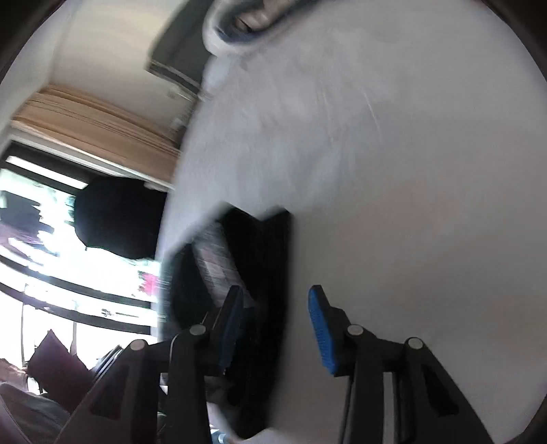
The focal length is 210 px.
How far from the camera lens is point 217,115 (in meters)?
0.63

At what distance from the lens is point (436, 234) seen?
112 millimetres

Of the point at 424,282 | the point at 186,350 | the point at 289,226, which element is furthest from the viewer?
the point at 289,226

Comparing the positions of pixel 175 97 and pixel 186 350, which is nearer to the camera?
pixel 186 350

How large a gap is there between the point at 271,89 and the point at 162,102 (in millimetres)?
1922

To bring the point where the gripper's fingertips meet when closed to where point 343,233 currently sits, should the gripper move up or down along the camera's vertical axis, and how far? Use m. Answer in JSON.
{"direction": "up", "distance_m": 0.038}

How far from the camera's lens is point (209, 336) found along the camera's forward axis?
7.5cm

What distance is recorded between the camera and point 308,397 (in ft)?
0.46

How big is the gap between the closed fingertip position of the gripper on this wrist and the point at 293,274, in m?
0.07

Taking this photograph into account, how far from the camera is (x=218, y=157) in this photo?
46.9 centimetres

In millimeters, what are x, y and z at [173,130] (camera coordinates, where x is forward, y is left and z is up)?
(1755, 1013, 1060)

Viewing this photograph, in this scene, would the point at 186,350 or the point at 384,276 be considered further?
the point at 384,276

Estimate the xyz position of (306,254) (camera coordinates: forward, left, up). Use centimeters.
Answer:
(19.2, -3.0, -1.8)

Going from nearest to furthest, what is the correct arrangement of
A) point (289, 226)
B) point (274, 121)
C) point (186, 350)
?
point (186, 350)
point (289, 226)
point (274, 121)

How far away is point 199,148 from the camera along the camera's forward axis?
0.65m

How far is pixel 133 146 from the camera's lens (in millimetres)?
1459

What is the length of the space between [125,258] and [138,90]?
1.62 metres

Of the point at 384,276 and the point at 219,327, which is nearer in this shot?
the point at 219,327

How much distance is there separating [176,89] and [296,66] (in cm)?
181.3

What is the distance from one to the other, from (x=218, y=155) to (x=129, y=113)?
6.639 feet

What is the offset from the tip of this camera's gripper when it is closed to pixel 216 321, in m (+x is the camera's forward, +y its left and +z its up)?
(-0.045, 0.026, -0.002)

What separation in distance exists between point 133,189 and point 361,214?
1485 mm

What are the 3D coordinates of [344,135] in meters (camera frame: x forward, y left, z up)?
(0.195, -0.075, 0.106)

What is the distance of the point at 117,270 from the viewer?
2090 mm

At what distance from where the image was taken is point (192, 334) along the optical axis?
0.07 metres

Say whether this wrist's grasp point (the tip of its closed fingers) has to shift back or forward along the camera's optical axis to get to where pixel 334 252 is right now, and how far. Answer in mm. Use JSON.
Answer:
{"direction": "forward", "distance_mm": 42}

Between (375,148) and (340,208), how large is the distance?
67mm
